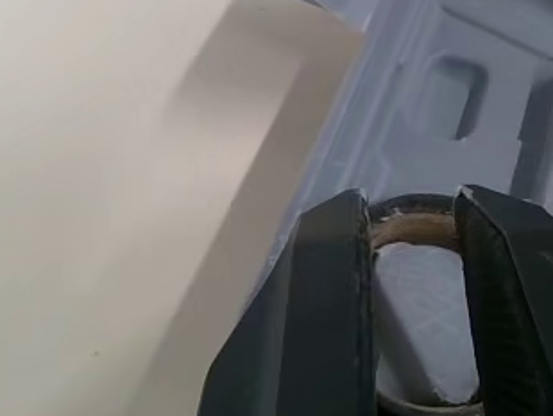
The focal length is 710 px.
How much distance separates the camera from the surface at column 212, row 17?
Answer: 18 centimeters
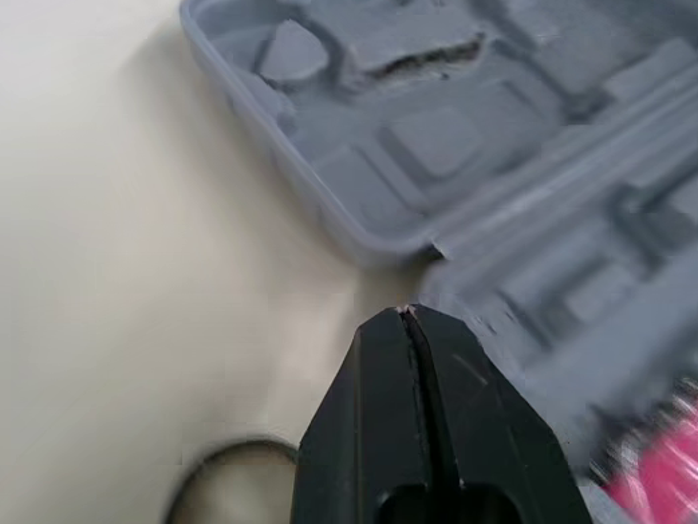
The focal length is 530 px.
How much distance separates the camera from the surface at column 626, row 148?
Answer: 17 centimeters
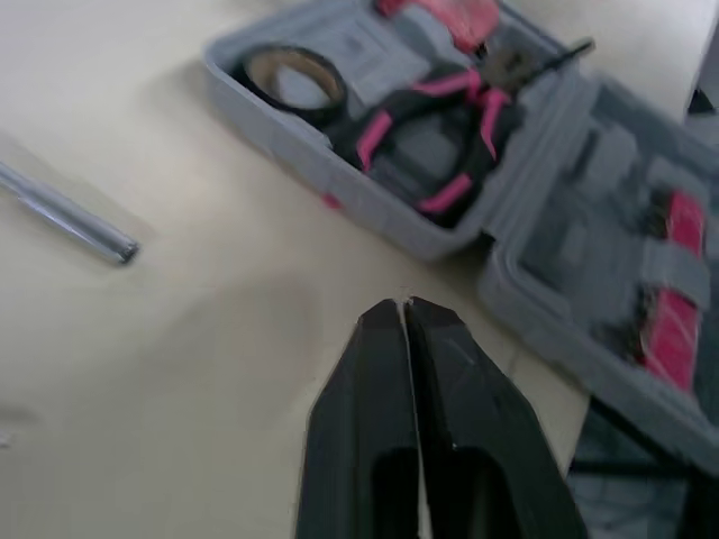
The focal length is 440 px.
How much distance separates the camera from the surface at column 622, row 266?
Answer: 18 centimeters
